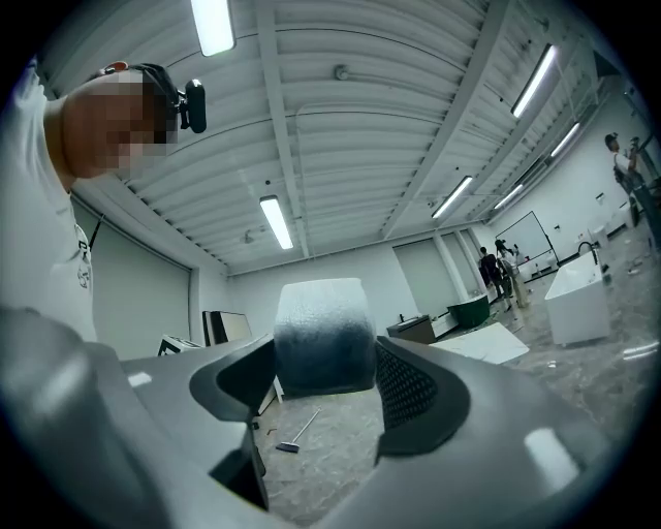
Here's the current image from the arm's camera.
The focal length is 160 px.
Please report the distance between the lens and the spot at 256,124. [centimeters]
108.4 cm
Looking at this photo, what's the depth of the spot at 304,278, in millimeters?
3610 mm
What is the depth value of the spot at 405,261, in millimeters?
4105 mm
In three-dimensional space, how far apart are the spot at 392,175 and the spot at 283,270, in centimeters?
300.6 cm
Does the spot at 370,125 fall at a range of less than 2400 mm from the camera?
yes
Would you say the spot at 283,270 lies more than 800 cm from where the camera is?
no
